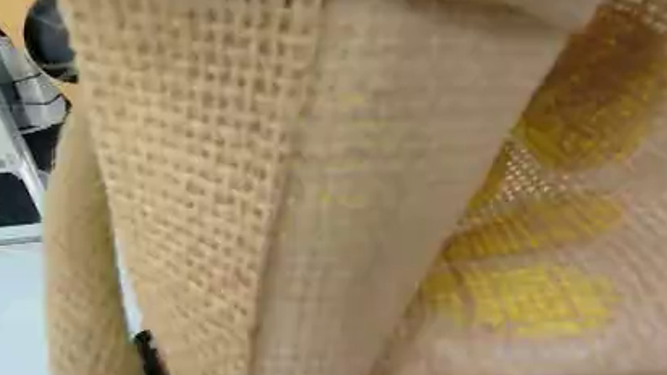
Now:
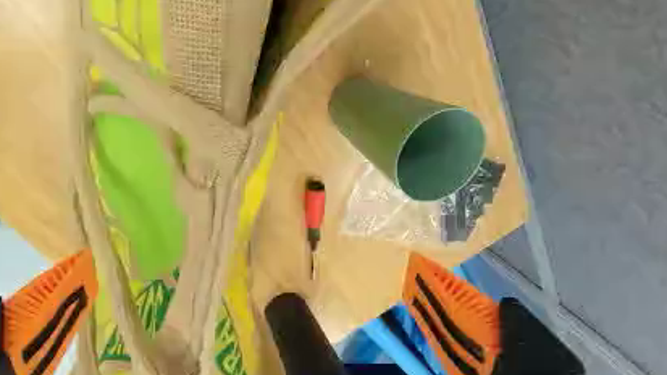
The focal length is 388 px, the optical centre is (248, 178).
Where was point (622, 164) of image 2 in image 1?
out of view
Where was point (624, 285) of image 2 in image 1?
out of view
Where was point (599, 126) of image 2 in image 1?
out of view
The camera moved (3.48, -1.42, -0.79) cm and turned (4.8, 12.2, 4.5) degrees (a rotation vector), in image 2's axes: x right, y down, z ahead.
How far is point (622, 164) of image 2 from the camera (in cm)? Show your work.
Match in image 1: out of view, so can't triangulate
Depth by eye ≈ 52.0 cm
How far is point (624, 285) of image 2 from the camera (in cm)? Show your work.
Match in image 1: out of view, so can't triangulate
Depth by eye ≈ 65.7 cm
